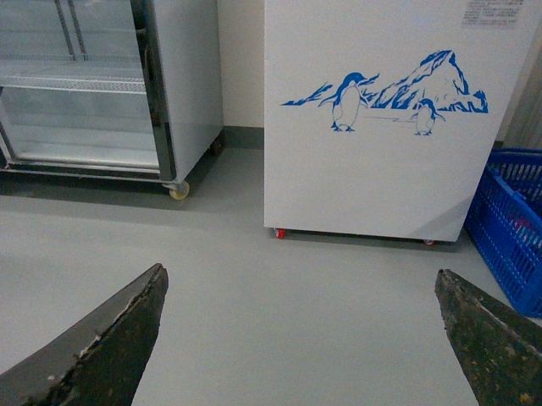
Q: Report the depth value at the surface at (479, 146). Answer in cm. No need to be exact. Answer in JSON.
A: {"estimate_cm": 71}
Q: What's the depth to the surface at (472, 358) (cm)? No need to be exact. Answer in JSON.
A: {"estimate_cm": 8}
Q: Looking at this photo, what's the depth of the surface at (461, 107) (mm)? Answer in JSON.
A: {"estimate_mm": 671}
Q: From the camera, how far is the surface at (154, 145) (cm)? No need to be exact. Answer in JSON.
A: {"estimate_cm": 101}
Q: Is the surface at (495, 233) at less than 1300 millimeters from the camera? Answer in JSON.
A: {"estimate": true}
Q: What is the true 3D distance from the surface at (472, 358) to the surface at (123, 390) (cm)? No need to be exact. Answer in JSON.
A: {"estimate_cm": 9}
